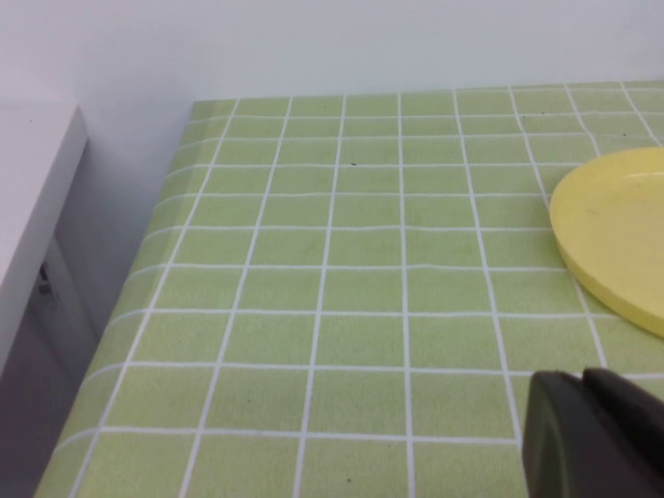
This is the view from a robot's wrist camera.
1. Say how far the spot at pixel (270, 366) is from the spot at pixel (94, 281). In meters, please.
It comes to 0.477 meters.
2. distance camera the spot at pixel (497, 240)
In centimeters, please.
The depth is 41.2 centimeters.
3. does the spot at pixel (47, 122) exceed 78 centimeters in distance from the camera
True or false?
false
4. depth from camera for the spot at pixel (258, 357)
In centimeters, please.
About 34.5 centimeters from the camera.
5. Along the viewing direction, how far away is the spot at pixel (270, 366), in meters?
It's roughly 0.339 meters from the lens.
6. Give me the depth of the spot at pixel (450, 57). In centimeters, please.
Approximately 55.9 centimeters.
